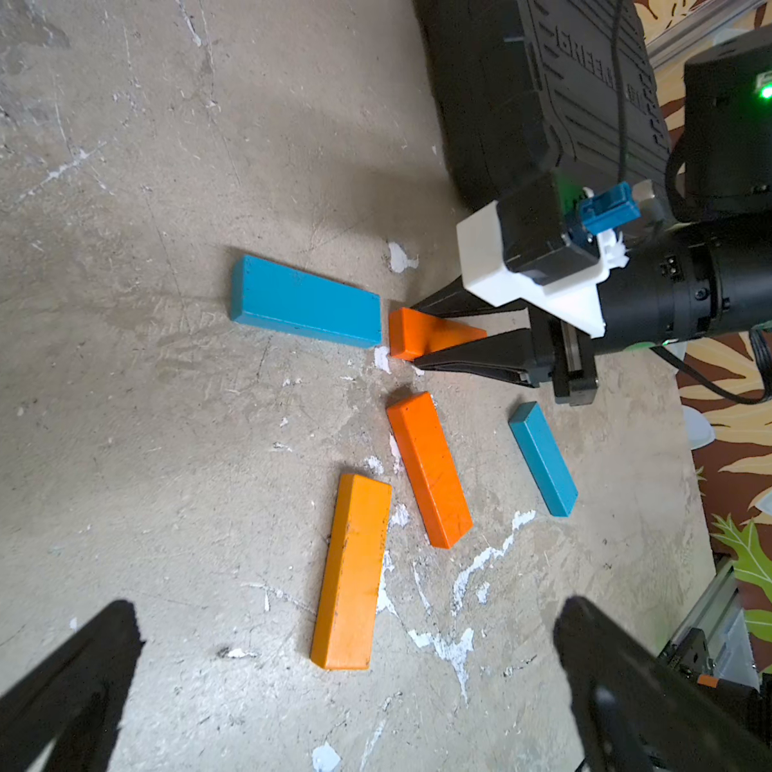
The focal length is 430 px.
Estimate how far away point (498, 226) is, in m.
0.175
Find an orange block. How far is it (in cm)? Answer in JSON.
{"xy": [365, 496], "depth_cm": 23.5}
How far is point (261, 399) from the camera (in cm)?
22.2
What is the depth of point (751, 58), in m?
0.166
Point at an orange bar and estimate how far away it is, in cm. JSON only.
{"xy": [420, 333], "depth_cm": 28.3}
